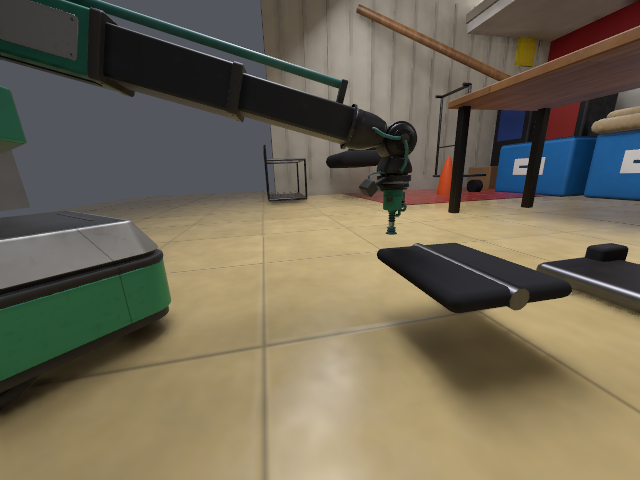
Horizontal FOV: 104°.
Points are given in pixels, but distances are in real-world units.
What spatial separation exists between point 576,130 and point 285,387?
479.0cm

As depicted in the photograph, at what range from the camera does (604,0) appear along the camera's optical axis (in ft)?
10.471

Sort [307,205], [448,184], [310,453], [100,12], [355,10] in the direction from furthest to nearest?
[355,10]
[448,184]
[307,205]
[100,12]
[310,453]

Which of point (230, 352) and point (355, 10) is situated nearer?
point (230, 352)

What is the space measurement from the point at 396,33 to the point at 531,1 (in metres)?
1.636

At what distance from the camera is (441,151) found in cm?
425.3

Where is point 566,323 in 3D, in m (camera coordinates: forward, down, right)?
(0.535, 0.179, 0.529)

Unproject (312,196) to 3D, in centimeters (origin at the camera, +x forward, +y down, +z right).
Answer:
(379.4, -66.1, -11.4)

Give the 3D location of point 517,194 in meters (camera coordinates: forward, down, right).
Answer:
(2.978, -0.543, 2.358)

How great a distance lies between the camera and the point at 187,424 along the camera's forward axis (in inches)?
13.54

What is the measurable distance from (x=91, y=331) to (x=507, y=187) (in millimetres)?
4090

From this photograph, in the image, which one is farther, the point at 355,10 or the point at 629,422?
the point at 355,10

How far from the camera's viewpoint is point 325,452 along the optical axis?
0.996ft

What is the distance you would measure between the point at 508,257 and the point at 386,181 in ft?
2.447

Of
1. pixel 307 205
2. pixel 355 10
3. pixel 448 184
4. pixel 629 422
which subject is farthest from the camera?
pixel 355 10

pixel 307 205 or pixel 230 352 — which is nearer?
pixel 230 352

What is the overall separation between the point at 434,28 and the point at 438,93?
2.860 feet

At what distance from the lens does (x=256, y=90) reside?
0.430 meters

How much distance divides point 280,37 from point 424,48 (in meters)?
2.171

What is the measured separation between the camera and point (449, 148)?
427.1 centimetres

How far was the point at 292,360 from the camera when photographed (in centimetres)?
45.6

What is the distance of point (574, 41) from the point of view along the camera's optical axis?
389.1 centimetres

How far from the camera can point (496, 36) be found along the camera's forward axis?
3.976 metres
